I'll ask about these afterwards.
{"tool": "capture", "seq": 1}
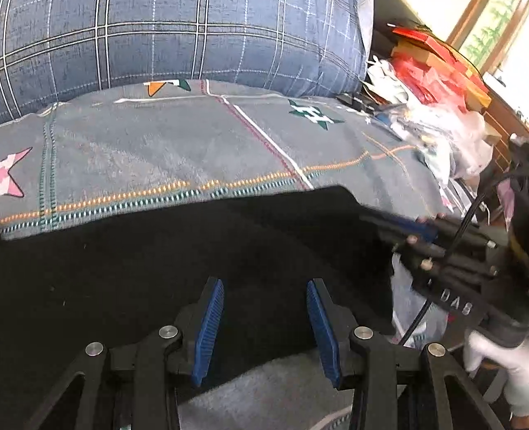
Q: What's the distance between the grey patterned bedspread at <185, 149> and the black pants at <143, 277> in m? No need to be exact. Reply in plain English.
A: Measured point to point, the grey patterned bedspread at <185, 149> and the black pants at <143, 277> are 0.13 meters apart.
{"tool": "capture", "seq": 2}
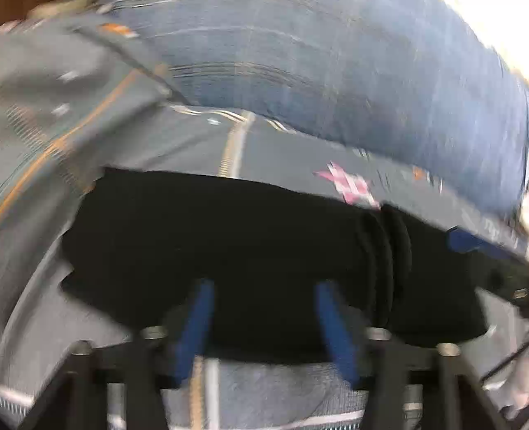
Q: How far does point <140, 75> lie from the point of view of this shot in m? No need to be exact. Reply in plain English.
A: The distance from the camera to point <140, 75> is 0.28 meters.
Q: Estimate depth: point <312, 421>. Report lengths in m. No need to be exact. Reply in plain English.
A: From the lens, point <312, 421> is about 0.13 meters away.
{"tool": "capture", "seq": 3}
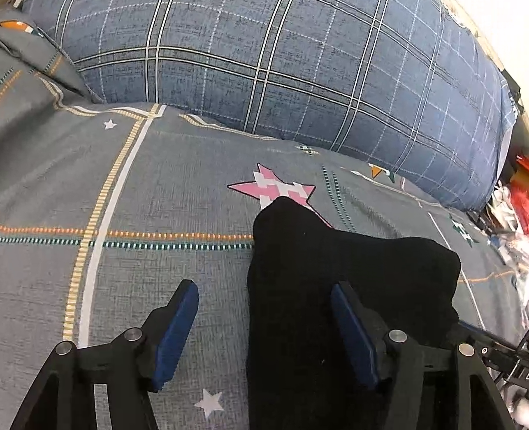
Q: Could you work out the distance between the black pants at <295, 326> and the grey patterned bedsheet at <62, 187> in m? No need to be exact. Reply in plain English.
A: Between the black pants at <295, 326> and the grey patterned bedsheet at <62, 187>, the distance is 0.20 meters.
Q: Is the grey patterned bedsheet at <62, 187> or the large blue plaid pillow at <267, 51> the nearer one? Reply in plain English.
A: Of the two, the grey patterned bedsheet at <62, 187> and the large blue plaid pillow at <267, 51>, the one nearest the camera is the grey patterned bedsheet.
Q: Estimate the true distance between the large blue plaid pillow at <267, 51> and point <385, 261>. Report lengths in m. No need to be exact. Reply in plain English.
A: Point <385, 261> lies at a distance from the large blue plaid pillow at <267, 51> of about 0.30 meters.
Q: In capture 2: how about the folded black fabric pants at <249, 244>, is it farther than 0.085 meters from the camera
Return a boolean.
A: true
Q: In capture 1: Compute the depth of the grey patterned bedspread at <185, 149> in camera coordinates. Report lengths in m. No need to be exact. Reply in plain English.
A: By my estimate, the grey patterned bedspread at <185, 149> is 0.23 meters from the camera.
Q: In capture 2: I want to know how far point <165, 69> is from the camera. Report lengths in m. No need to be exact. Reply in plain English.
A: Along the camera's viewing axis, point <165, 69> is 0.34 meters out.
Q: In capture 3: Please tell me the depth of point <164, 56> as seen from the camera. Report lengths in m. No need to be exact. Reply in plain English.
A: The camera sees point <164, 56> at a depth of 0.27 meters.
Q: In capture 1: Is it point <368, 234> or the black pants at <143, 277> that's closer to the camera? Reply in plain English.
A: From the camera's viewpoint, the closer of point <368, 234> and the black pants at <143, 277> is the black pants at <143, 277>.
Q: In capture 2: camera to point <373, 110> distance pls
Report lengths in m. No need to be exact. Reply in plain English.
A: In camera coordinates, point <373, 110> has a depth of 0.42 meters.
